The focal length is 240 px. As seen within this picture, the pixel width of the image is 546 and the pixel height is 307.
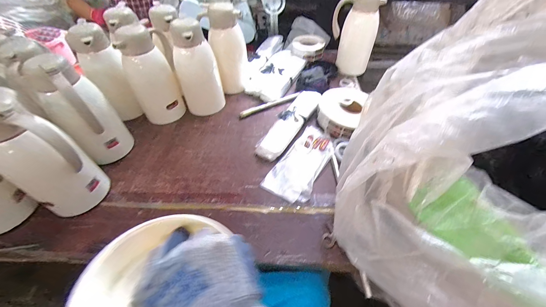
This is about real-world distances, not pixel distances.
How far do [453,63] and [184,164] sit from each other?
0.663 meters

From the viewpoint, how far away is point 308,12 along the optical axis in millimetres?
1783

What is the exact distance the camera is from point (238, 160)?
680 mm

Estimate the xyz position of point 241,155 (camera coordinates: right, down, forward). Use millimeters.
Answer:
(-92, 6, 693)

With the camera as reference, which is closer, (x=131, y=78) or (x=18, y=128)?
(x=18, y=128)

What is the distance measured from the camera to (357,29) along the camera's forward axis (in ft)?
2.910

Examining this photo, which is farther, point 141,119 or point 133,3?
point 133,3

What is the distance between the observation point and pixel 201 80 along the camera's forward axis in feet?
2.469

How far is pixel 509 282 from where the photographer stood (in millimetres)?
289

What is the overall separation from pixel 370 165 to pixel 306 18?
1772 mm

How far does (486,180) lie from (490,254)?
114 millimetres

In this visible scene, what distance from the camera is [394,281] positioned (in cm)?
35.5

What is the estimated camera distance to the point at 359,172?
1.317ft

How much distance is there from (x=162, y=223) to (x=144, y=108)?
1.981 feet

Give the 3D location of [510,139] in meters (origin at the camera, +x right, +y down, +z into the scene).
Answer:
(0.336, -0.020, 0.335)

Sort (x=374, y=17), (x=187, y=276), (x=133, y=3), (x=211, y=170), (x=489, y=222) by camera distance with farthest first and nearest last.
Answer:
(x=133, y=3) → (x=374, y=17) → (x=211, y=170) → (x=489, y=222) → (x=187, y=276)

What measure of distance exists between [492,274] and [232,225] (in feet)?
1.491

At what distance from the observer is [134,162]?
66.2 cm

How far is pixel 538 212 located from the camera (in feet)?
1.103

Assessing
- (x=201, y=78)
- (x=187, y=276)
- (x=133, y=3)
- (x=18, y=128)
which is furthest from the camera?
(x=133, y=3)

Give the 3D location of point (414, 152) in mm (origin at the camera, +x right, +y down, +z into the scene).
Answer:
(214, -2, 358)

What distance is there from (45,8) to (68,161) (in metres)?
0.714

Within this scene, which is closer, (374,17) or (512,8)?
(512,8)
